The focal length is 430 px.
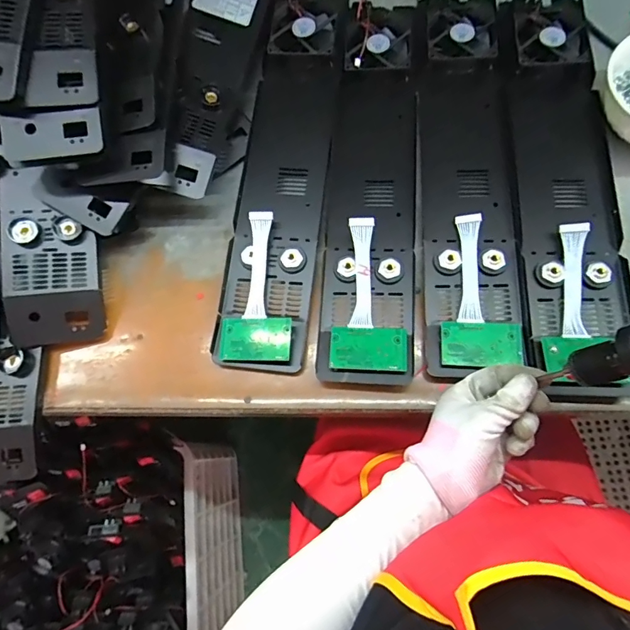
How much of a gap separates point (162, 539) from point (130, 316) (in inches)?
21.20

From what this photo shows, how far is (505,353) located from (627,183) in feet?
0.786

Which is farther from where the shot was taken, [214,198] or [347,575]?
[214,198]

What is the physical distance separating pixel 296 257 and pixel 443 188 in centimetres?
18.4

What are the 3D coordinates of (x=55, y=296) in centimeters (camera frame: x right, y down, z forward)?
(-28.2, -2.0, 47.1)

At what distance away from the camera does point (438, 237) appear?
462 millimetres

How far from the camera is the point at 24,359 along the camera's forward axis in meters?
0.470

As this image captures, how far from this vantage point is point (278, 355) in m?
0.432

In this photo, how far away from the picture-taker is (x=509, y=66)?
508 millimetres

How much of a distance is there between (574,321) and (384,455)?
0.276m

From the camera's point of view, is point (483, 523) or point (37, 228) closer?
point (483, 523)

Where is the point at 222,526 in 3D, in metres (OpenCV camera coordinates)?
(-0.219, 0.502, 1.015)

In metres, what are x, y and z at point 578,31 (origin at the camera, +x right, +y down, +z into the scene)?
(0.313, -0.337, 0.509)

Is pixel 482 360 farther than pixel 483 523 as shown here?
Yes

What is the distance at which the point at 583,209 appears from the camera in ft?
1.519

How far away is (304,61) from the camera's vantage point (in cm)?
52.8

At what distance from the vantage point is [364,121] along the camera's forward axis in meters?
0.515

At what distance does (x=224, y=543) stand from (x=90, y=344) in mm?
725

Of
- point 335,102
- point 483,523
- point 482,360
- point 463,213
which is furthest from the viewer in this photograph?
point 335,102

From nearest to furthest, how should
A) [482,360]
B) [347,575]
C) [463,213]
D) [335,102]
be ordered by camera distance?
[347,575] → [482,360] → [463,213] → [335,102]

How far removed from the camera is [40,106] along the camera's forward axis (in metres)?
0.424

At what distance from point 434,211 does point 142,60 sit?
1.163 ft

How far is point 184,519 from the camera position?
0.833 meters
